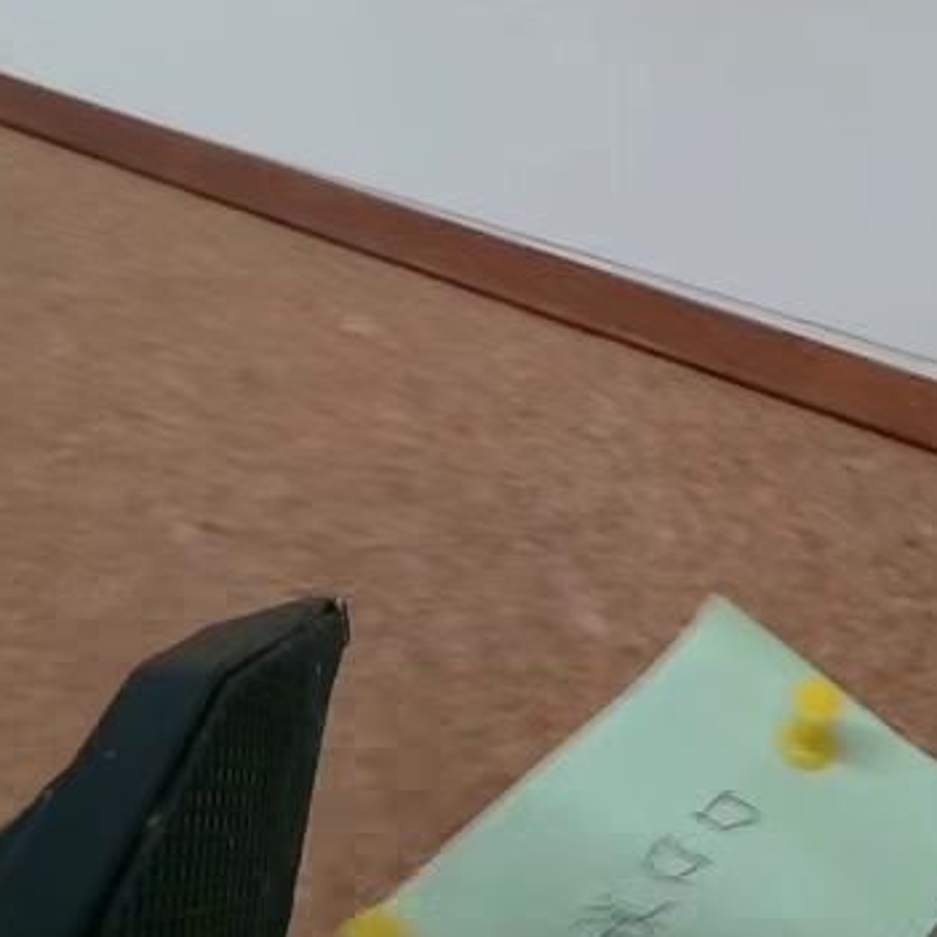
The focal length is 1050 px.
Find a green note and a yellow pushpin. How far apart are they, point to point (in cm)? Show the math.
Green note: pixel (668, 927), depth ≈ 12.5 cm
Yellow pushpin: pixel (810, 732), depth ≈ 14.2 cm
Gap across the image ≈ 2.9 cm
Depth gap = 14.2 - 12.5 = 1.7 cm
Total distance = √(gap across the image² + depth gap²) = √(2.9² + 1.7²) = 3.4 cm
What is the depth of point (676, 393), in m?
0.194
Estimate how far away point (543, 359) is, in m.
0.200
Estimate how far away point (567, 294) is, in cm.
21.1
